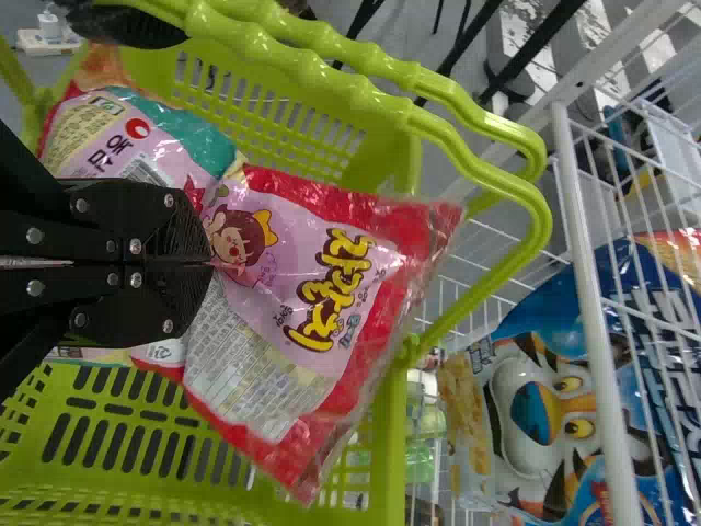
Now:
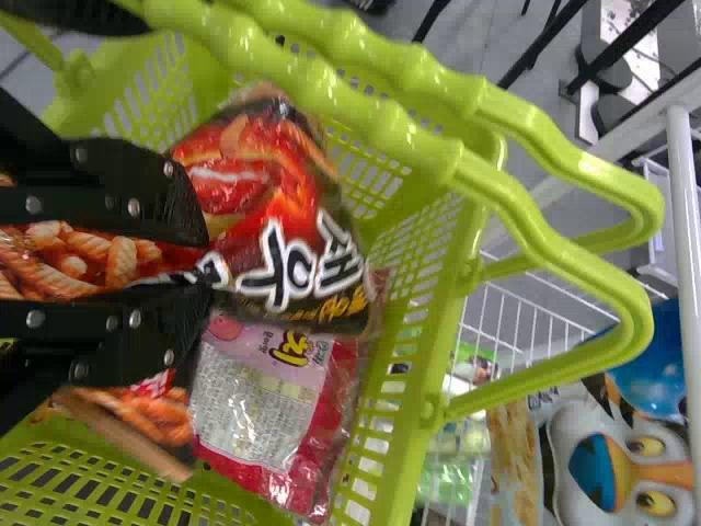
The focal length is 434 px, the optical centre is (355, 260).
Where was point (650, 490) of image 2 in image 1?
[574, 419]
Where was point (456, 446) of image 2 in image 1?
[414, 429]
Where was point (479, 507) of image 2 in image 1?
[440, 483]
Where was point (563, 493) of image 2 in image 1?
[508, 438]
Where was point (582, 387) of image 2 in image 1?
[514, 346]
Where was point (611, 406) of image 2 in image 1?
[539, 356]
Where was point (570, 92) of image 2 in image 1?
[483, 102]
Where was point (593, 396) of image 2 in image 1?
[524, 351]
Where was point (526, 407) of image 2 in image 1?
[470, 372]
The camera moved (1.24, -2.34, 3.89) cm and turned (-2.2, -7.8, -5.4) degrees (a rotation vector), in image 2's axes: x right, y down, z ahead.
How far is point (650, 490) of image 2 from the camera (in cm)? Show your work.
Match in image 1: (574, 419)
Lens distortion: small
With the camera's turn undone = (574, 419) rotated by (2.2, 7.8, 5.4) degrees = (633, 436)
Parallax in y = 436 - 490 = -54 px
Pixels from centre = 436 - 260 = 176 px
Depth = (focal length * move down - pixels from centre * move ahead) / parallax = (434 * (-2.34) - 176 * 3.89) / (-54) = (-1015.56 - 684.64) / (-54) = -1700.2 / (-54) = 31.5 cm
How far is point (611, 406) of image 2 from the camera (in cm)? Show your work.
Match in image 1: (539, 356)
Lens distortion: small
With the camera's turn undone = (539, 356) rotated by (2.2, 7.8, 5.4) degrees = (601, 365)
Parallax in y = 365 - 406 = -41 px
Pixels from centre = 365 - 260 = 105 px
Depth = (focal length * move down - pixels from centre * move ahead) / parallax = (434 * (-2.34) - 105 * 3.89) / (-41) = (-1015.56 - 408.45) / (-41) = -1424.01 / (-41) = 34.7 cm
